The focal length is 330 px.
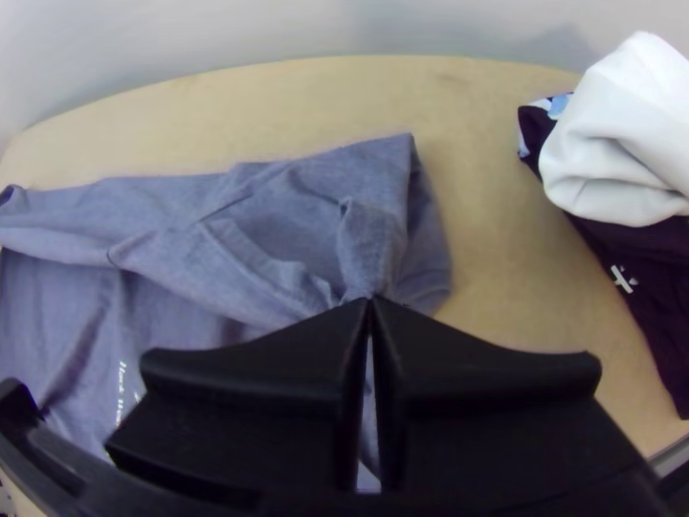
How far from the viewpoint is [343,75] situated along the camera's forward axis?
0.297 meters

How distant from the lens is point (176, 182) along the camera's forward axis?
260 mm

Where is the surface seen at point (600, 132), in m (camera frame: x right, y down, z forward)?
(0.137, -0.064, 0.127)

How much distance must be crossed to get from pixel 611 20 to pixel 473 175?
33.2 cm

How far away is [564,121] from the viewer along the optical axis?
0.152 m

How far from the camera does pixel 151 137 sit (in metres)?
0.306

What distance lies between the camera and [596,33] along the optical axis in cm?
25.6

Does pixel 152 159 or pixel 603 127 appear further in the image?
pixel 152 159

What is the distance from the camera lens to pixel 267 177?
0.234 m

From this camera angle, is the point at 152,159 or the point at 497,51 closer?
the point at 152,159

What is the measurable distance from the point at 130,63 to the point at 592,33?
2.125 feet

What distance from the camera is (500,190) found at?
234 millimetres

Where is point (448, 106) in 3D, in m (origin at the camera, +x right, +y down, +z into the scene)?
(0.094, -0.138, 0.268)

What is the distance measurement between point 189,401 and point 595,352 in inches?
9.92

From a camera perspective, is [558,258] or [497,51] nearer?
[558,258]

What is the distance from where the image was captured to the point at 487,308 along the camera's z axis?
0.679ft

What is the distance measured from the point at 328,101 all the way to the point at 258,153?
3.27 inches

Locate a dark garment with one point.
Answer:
(670, 286)
